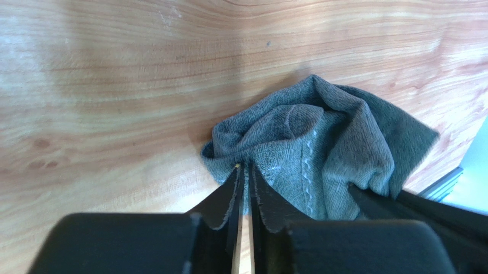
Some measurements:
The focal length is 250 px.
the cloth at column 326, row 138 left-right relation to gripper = Right.
